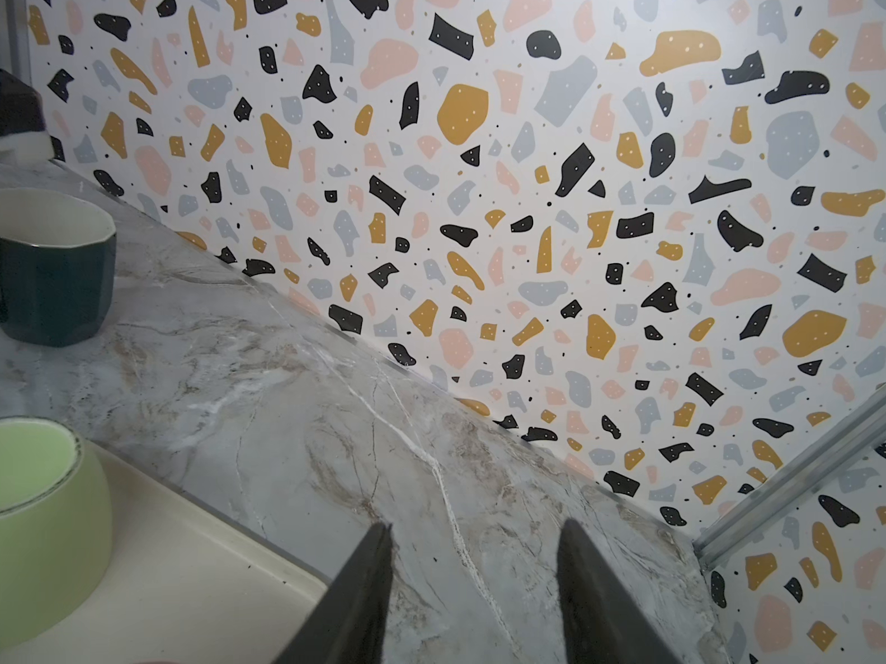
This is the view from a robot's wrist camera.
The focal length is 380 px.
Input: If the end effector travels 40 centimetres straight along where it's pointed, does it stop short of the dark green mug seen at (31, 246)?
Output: No.
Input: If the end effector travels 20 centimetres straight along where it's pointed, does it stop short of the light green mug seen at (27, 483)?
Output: No.
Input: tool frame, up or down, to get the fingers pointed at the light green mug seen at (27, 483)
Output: down
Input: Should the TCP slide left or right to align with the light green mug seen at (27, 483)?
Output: left
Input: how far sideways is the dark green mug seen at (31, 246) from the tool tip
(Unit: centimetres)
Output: 33.3 left
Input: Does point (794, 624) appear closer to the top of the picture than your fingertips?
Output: No.
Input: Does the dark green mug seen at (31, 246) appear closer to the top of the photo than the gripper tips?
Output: Yes.
